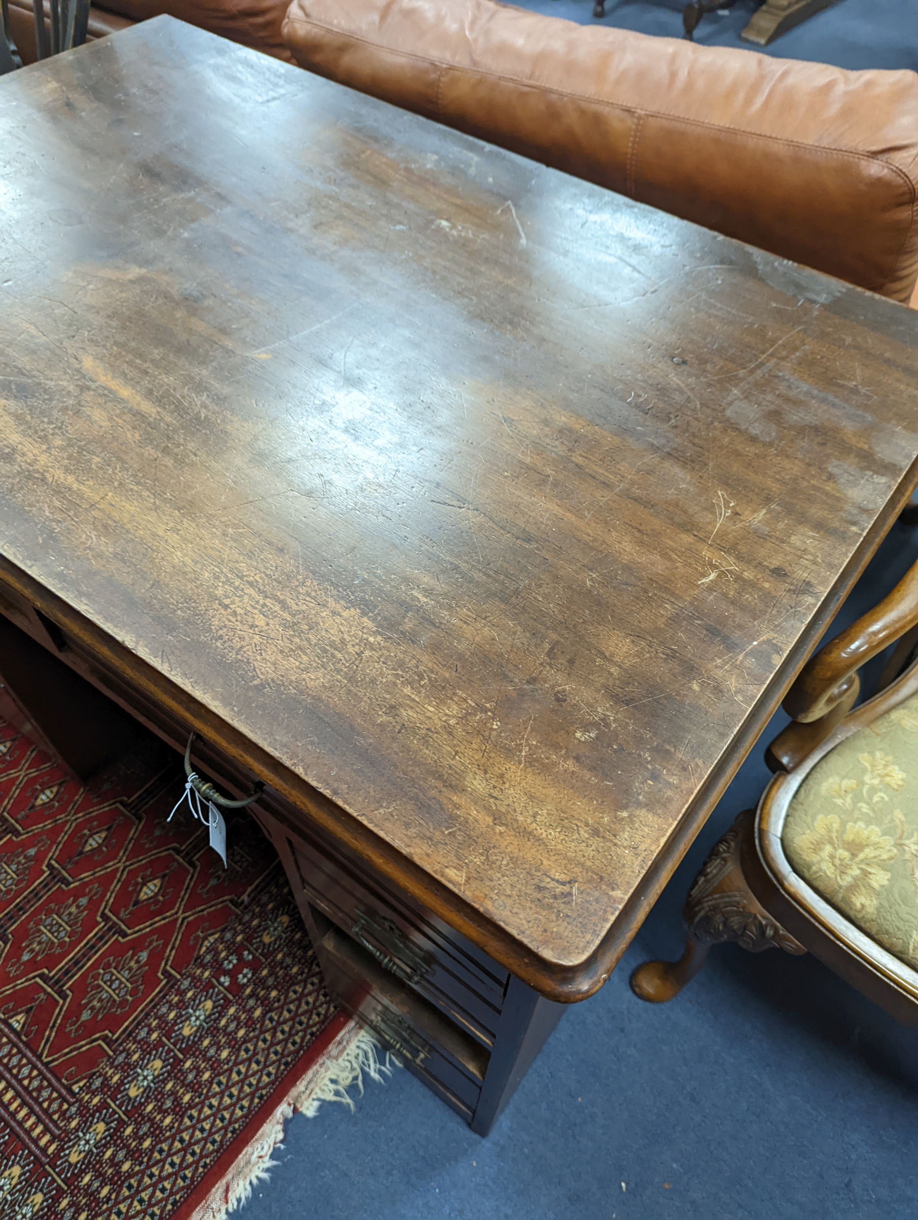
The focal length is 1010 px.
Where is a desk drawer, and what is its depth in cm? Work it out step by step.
Pixel: (402, 941)
Opposite edges: (290, 843), (498, 1021)
Apparent size = √((498 − 290)² + (1021 − 843)²) = 274 px
Physical size ≈ 28.7 cm
Depth = focal length × physical size ÷ apparent size = 1010 × 28.7 ÷ 274 = 105.8 cm
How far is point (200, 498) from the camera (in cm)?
100.6
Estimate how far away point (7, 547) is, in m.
0.96
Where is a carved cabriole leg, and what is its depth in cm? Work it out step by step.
Pixel: (714, 920)
Opposite edges: (658, 1003), (754, 813)
Apparent size = √((754 − 658)² + (1003 − 813)²) = 213 px
Physical size ≈ 26.7 cm
Depth = focal length × physical size ÷ apparent size = 1010 × 26.7 ÷ 213 = 126.6 cm
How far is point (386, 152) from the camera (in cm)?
138.9
